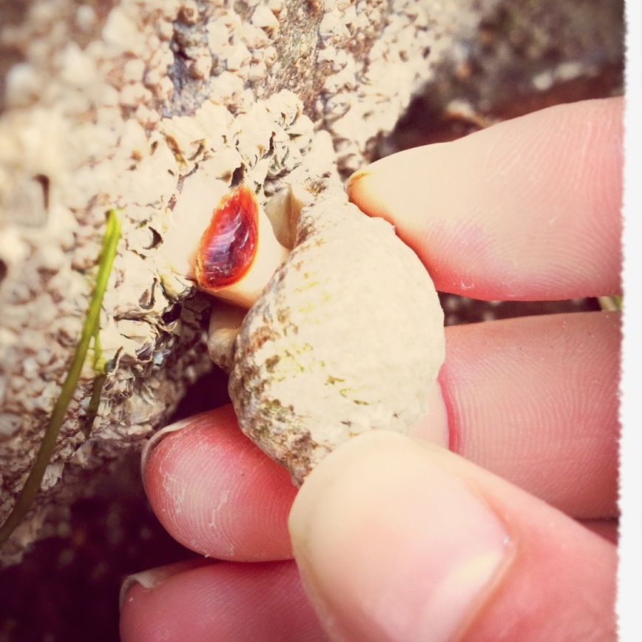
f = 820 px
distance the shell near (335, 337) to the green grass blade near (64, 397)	3 cm
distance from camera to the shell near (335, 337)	9 cm
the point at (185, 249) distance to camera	10 cm
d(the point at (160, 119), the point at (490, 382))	7 cm
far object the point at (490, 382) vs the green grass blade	The point at (490, 382)
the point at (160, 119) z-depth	9 cm
